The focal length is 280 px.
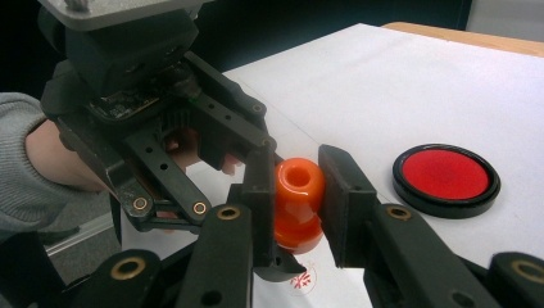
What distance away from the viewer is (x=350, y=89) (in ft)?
1.19

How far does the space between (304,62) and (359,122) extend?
20.3cm

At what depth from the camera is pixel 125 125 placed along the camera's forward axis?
0.389ft

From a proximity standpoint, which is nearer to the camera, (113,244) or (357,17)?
(357,17)

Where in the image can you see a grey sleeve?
(25,167)

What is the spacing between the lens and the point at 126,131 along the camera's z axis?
0.397ft

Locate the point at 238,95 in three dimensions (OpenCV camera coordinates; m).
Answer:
(-0.018, -0.030, 0.147)

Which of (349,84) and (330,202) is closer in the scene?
(330,202)

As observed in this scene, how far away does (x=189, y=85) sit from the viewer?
0.14 meters

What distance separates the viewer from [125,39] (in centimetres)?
9.3

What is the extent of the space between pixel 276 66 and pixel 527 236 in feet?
1.28

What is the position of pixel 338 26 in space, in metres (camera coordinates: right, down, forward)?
(0.171, -0.327, 0.715)

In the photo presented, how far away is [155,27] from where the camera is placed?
0.327 feet

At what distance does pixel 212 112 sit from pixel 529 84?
13.60 inches

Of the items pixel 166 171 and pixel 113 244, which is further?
pixel 113 244

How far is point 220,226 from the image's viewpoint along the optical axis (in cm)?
6.3

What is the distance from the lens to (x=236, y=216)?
0.217 ft

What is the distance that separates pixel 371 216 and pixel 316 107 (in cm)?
28.1
